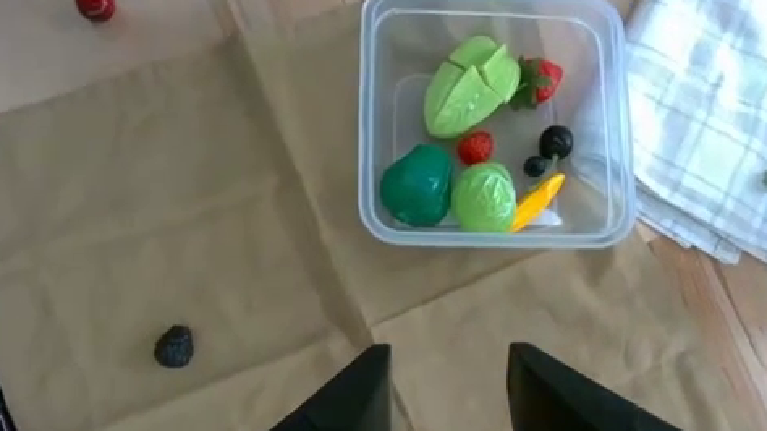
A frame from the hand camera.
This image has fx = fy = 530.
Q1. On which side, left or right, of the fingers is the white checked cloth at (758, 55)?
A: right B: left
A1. A

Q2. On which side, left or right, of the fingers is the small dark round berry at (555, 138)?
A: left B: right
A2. B

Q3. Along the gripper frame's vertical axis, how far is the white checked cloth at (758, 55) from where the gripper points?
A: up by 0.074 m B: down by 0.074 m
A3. A

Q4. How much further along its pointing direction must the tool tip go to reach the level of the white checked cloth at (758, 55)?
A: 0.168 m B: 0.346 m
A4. B

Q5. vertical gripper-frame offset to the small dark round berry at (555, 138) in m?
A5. Up by 0.016 m

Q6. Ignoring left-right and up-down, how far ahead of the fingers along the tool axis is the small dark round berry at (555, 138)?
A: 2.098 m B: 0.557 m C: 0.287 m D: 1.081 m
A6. C

